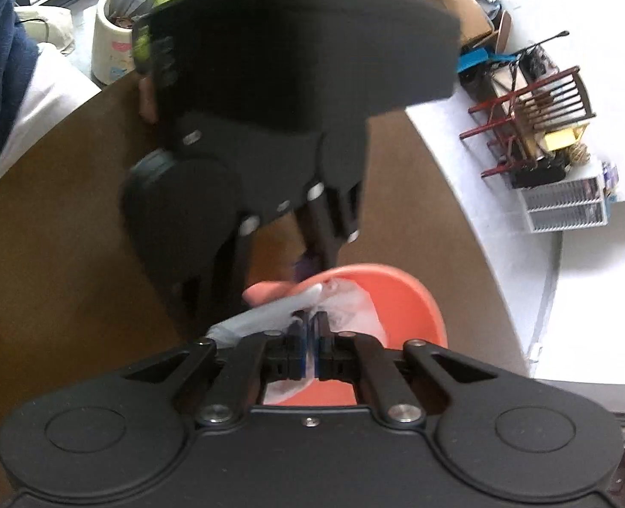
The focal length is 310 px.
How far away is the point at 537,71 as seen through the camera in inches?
69.98

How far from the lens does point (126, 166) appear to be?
13.2 cm

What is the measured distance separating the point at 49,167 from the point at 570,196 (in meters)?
3.216

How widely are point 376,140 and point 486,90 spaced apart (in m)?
2.622

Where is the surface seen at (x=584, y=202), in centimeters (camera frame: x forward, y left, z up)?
(207.1, -244.2, 44.2)

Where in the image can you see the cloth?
[352, 308]

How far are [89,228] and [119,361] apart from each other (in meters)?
0.062

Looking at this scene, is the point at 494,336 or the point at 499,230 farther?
the point at 499,230

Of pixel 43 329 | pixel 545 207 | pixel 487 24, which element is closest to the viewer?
pixel 43 329

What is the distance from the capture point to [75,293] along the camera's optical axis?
4.44 inches

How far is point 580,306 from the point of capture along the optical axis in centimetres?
251.7

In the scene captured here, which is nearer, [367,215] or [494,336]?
[367,215]

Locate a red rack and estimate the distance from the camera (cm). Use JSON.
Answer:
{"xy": [536, 116], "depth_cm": 182.6}

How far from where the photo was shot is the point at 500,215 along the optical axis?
86.75 inches

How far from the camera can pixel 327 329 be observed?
112mm

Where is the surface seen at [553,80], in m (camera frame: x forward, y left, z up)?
(1.528, -1.716, 1.209)

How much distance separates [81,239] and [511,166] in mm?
2532

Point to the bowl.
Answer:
[408, 300]

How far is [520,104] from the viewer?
1.805 meters

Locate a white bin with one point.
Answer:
(117, 39)

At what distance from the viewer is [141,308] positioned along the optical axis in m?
0.131
